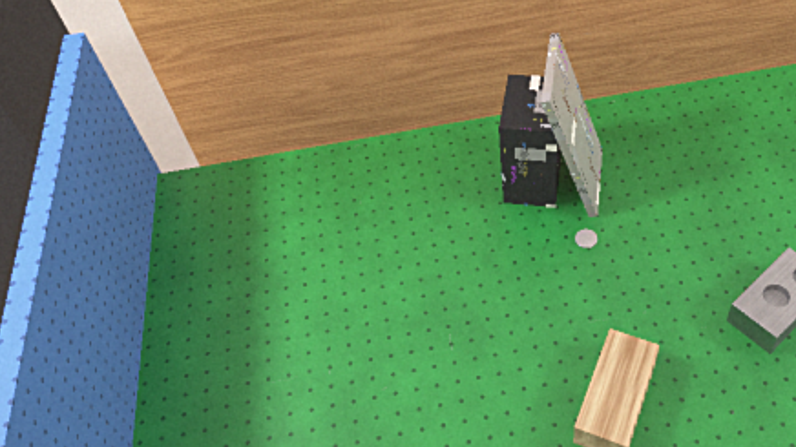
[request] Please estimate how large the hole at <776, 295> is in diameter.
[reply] 1.0 inches
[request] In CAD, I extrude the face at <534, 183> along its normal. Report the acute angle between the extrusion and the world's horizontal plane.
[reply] 0 deg
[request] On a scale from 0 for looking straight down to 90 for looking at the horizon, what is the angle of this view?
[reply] 37 deg
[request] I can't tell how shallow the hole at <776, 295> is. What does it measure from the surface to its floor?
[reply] 0.4 inches
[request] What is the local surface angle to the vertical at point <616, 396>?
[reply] 90 deg
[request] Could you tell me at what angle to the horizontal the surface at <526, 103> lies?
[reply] 0 deg
